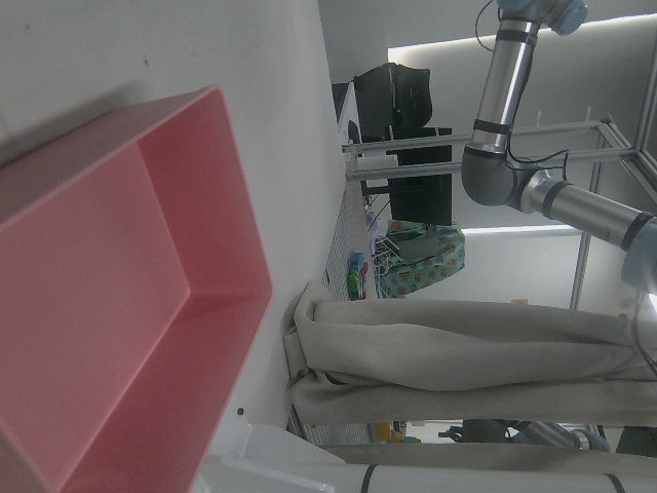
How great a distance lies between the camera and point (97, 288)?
406 millimetres

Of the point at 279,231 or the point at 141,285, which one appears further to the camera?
the point at 279,231

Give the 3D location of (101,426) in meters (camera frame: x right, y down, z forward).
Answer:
(-0.195, 0.155, 0.402)

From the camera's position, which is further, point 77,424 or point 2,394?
point 77,424

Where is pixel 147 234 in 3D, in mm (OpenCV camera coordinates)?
(-186, -10, 480)

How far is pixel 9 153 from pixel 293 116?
74.8 centimetres

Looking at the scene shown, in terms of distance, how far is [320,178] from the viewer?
127.1 cm

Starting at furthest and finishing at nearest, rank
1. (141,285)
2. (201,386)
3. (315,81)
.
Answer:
(315,81)
(141,285)
(201,386)

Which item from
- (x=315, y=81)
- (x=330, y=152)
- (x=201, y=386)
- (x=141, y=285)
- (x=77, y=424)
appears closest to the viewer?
(x=77, y=424)

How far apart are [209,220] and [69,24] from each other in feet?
0.697

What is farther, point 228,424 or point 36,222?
point 228,424

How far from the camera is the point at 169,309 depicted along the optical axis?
1.686ft

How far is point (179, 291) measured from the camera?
53.4 cm

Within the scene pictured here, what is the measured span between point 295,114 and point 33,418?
83.6 centimetres

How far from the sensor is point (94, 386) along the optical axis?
0.397 meters

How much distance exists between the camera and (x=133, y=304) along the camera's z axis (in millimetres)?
454

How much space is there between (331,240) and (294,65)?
19.70 inches

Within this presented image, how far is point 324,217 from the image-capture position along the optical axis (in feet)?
4.229

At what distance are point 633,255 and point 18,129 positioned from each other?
873mm

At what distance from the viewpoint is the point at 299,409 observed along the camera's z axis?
0.869 metres

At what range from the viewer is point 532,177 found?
108.6 centimetres

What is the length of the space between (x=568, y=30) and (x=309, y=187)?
65.8 cm

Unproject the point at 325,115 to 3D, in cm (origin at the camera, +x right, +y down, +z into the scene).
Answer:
(-1.5, -37.3, 136.9)
